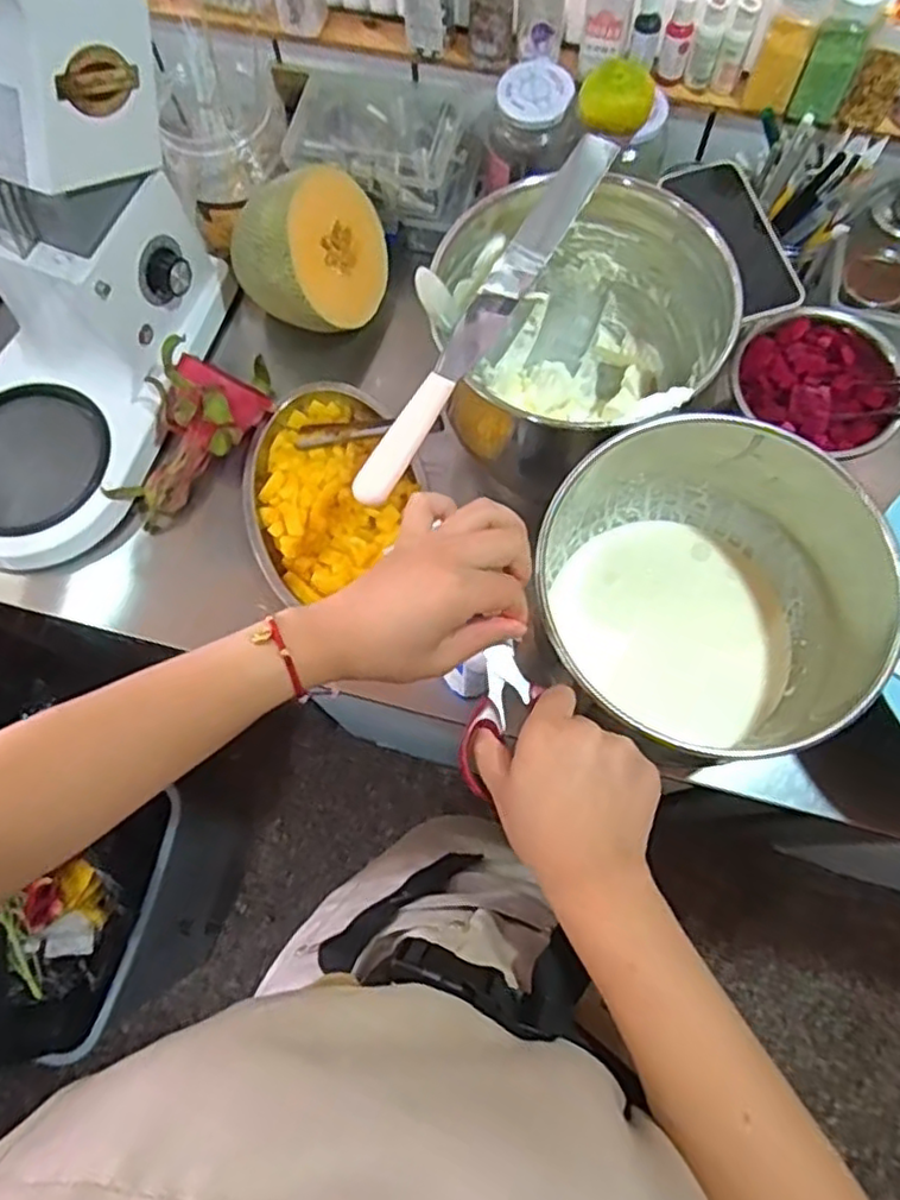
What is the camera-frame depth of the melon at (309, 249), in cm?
75.5
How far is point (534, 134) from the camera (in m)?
0.701
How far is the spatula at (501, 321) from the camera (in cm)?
56.4
